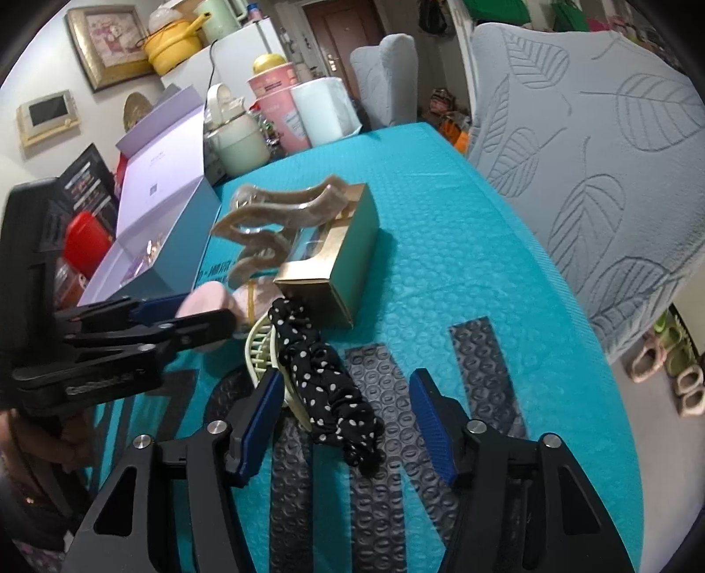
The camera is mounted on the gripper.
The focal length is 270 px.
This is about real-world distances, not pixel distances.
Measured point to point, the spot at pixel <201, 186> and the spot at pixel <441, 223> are 32.1 cm apart.
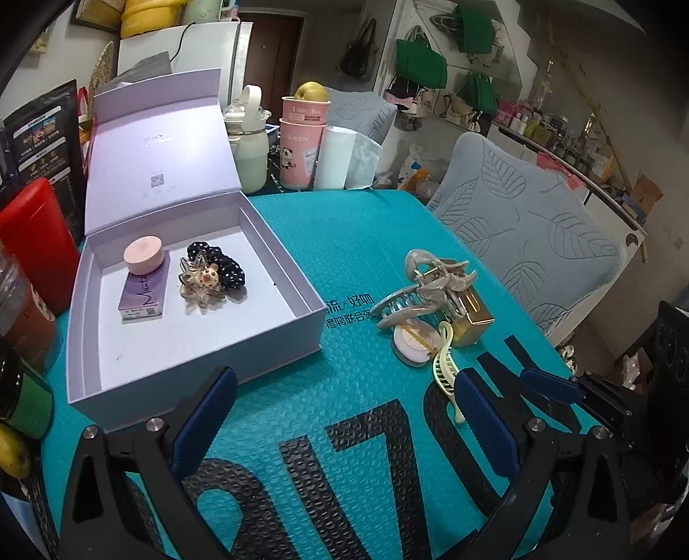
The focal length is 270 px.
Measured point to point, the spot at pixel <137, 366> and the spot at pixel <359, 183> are 45.6 cm apart.
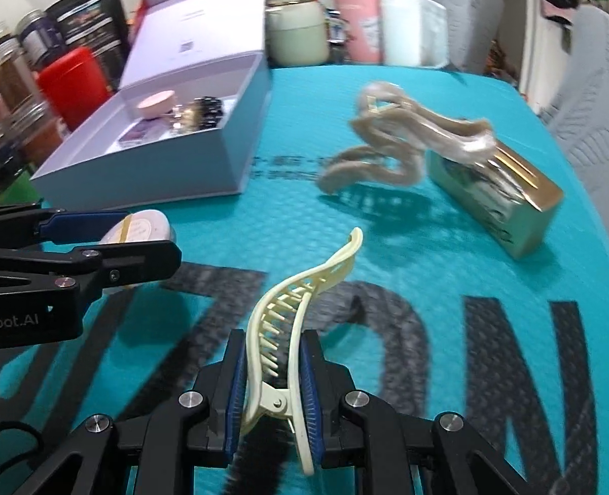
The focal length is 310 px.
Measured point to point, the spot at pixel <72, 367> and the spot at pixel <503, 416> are 24.5 cm apart.
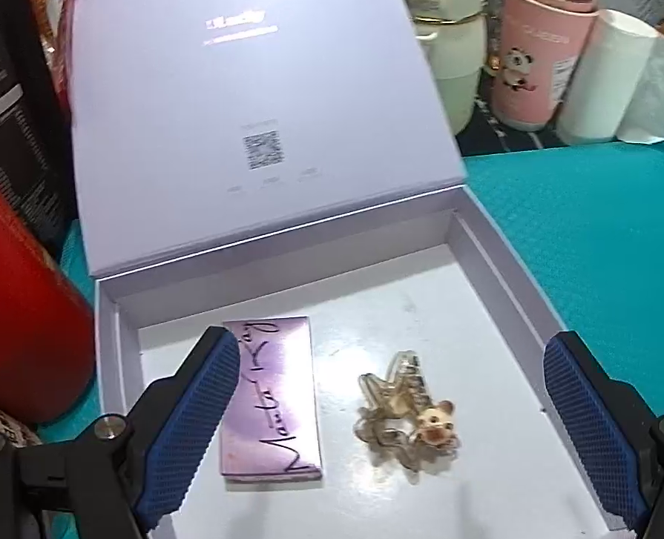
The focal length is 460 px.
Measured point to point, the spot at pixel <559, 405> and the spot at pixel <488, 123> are 35.0 cm apart.
